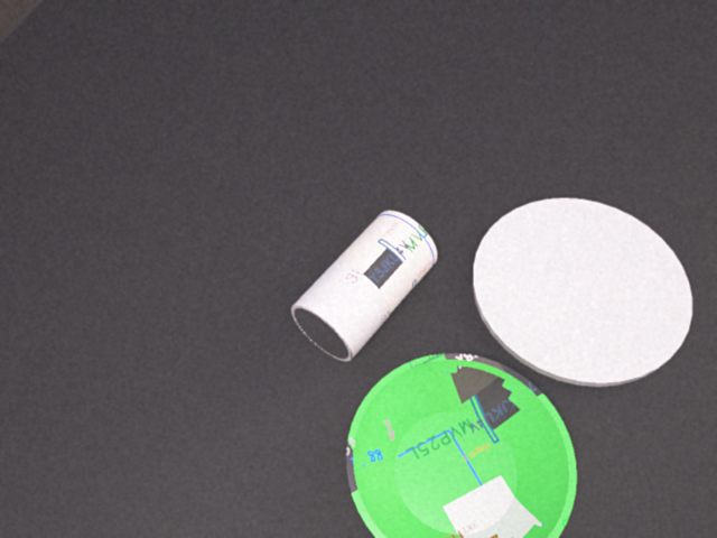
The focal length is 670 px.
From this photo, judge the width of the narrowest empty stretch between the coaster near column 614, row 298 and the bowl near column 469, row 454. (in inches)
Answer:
1
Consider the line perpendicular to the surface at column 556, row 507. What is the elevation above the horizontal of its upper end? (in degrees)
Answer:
38
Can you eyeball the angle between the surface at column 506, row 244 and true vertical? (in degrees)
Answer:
90
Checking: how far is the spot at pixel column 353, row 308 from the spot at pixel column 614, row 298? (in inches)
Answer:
5
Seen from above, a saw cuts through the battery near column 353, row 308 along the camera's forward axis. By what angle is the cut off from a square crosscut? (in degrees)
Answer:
52
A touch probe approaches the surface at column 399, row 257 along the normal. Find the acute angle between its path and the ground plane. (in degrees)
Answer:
60
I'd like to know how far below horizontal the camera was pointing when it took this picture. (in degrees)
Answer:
58
